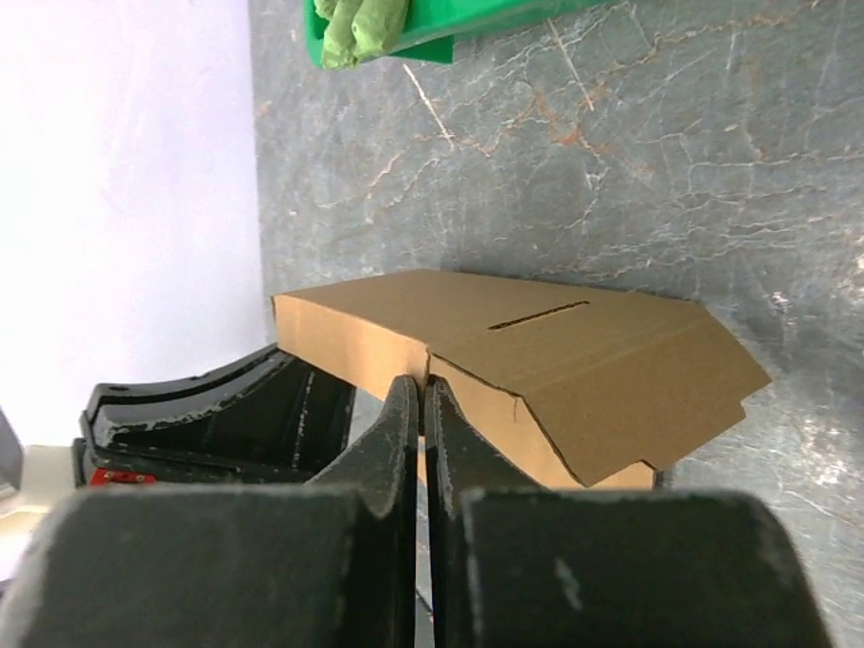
Looking at this frame, should the TCP go left to align with the cardboard box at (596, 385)? Answer yes or no. no
How far ahead of your fingertips is the green vegetable crate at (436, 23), counting only the way the gripper faces, in inches? Leave out the unit. 3.4
Does the extended centerline of the gripper come within 2 in of the green vegetable crate? Answer yes or no. no
